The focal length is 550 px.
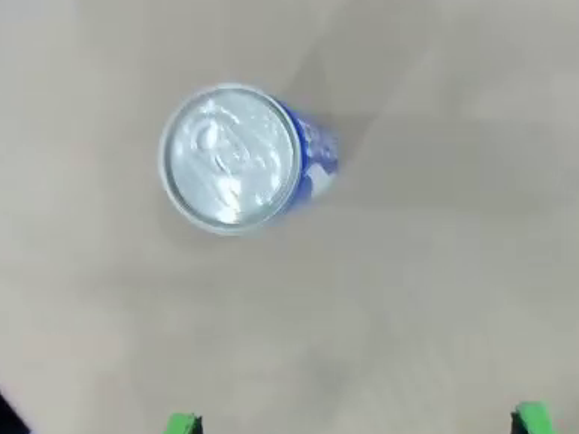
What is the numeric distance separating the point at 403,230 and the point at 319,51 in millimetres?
115

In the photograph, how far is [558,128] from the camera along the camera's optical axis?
28.7 cm

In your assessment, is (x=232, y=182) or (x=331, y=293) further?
(x=331, y=293)

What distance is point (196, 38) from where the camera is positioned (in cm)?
32.2

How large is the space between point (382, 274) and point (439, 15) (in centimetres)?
15.5

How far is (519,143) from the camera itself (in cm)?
29.2

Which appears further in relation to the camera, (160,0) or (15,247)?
(15,247)

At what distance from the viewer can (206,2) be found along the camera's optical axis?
1.045ft

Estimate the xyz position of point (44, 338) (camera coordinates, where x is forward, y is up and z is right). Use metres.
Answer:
(0.361, -0.083, -0.178)

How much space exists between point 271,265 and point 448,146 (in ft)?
0.409

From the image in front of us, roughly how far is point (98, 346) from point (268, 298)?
0.417 feet

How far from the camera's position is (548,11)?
28.2cm

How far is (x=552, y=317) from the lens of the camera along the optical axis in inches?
11.64

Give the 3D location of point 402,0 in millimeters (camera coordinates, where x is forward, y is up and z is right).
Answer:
(298, 127, 62)

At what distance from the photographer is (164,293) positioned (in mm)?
339

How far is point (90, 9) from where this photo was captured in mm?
333

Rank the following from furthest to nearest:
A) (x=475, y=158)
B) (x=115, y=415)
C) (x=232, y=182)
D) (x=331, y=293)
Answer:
1. (x=115, y=415)
2. (x=331, y=293)
3. (x=475, y=158)
4. (x=232, y=182)

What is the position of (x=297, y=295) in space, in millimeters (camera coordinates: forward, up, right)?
(323, -46, 4)

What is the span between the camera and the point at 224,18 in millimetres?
317

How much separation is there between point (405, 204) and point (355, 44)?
9.8 centimetres

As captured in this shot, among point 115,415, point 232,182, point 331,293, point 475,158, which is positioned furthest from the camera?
point 115,415

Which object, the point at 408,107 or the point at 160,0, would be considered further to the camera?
the point at 160,0
